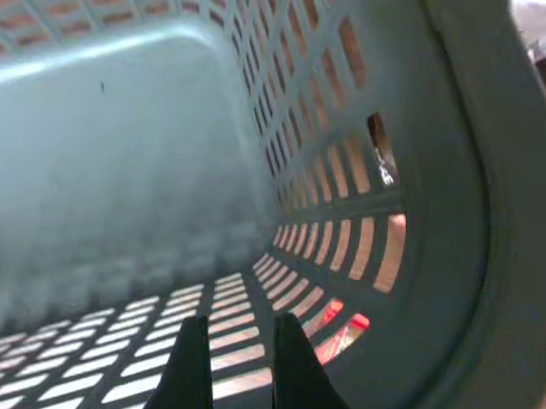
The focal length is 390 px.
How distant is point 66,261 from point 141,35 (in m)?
0.22

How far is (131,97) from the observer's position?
347mm

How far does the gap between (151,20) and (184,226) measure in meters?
0.18

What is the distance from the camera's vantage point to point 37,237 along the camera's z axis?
1.111 feet

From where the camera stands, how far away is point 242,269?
348 mm

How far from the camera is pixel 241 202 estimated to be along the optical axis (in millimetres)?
354

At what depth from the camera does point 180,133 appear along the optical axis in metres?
0.35

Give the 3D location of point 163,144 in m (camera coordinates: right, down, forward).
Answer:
(-0.100, -0.055, 0.350)

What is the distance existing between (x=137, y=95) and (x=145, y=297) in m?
0.18

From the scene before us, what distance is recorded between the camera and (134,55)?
1.139ft

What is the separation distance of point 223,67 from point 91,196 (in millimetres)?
168

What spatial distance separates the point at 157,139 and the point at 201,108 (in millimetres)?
50

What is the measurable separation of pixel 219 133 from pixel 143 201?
0.09 meters

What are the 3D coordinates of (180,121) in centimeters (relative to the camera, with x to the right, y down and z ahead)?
(-8.5, -7.6, 35.2)

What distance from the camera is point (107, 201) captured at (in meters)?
0.34

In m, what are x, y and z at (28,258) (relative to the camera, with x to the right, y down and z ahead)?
(-0.222, 0.049, 0.337)

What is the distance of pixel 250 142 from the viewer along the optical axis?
35.3 centimetres

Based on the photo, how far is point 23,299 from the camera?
336 mm
